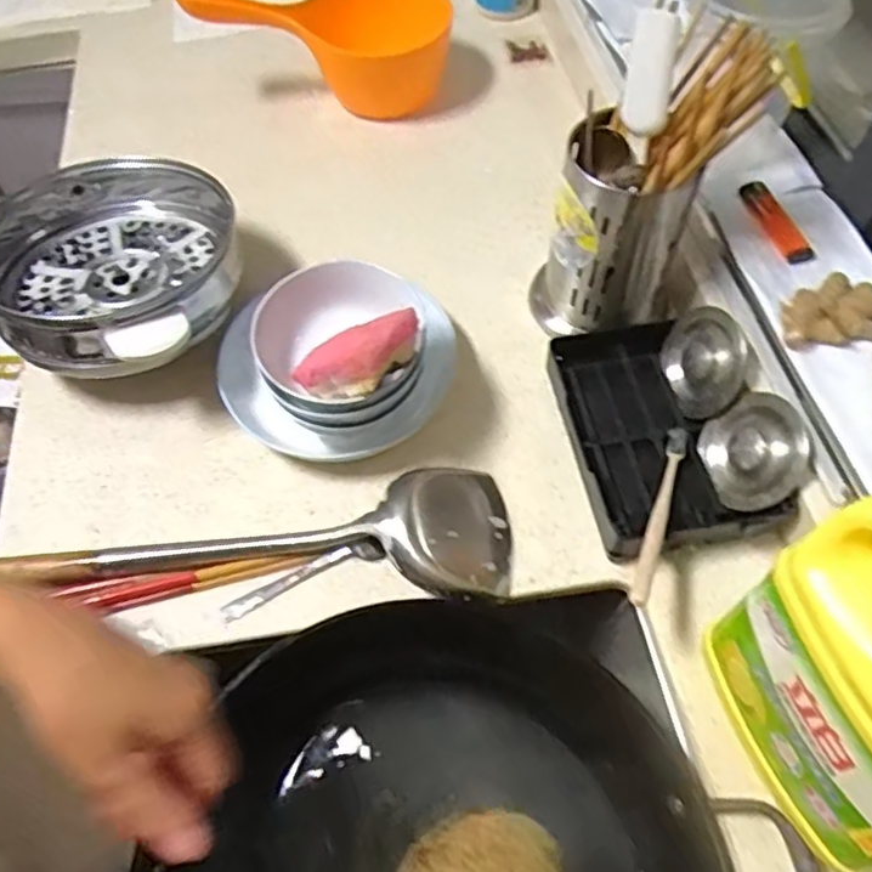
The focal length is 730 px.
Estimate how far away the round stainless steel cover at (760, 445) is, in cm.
52.5
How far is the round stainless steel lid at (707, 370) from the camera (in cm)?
56.5
